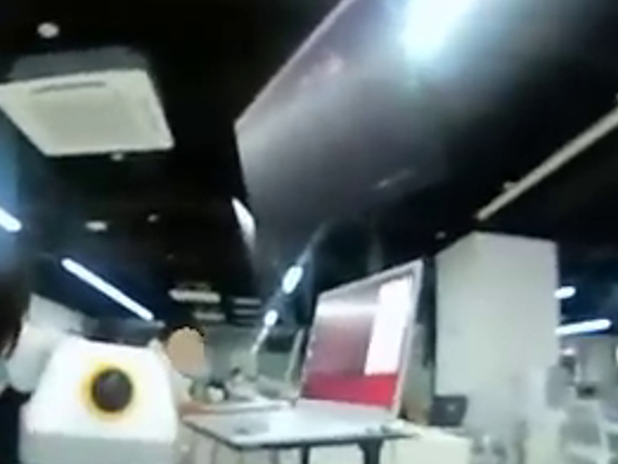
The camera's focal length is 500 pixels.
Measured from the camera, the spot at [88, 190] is 4.25m away.
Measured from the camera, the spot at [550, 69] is 2.61m away.
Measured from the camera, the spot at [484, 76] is 2.81m away.
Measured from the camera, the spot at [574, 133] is 3.20m away.
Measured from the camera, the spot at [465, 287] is 4.83m away.
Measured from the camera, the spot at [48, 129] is 2.88m away.
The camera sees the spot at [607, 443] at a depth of 2.65m.
